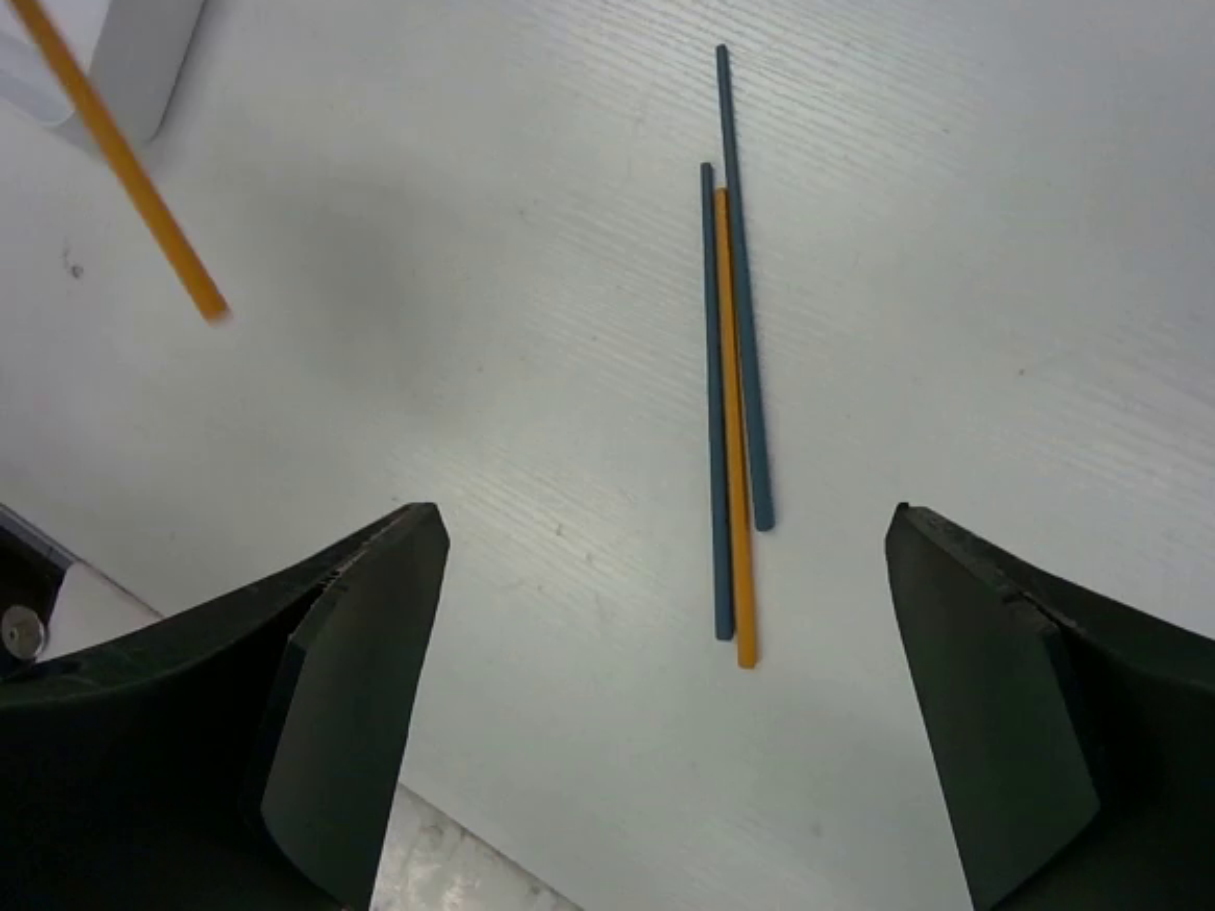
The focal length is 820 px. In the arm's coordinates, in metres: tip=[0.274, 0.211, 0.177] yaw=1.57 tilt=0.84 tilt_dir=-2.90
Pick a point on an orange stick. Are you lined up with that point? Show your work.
Orange stick: at (738, 503)
Where the gripper would land, going straight down: (787, 439)
Error right in the picture ≈ -0.018 m
Error up in the picture ≈ -0.025 m
Picture right, in the arm's axes = (cos(yaw), sin(yaw)) = (cos(1.57), sin(1.57)) = (0.001, 1.000)
Picture up, in the arm's axes = (-sin(yaw), cos(yaw)) = (-1.000, 0.001)
Move = error right * picture right + error up * picture up = -0.018 * (0.001, 1.000) + (-0.025) * (-1.000, 0.001) = (0.025, -0.018) m
Goal = tip + move = (0.274, 0.211) + (0.025, -0.018) = (0.299, 0.193) m
Distance to move = sqrt(0.025^2 + (-0.018)^2) = 0.031 m
Lined up (within 0.02 m)? 0.031 >= 0.02, so no
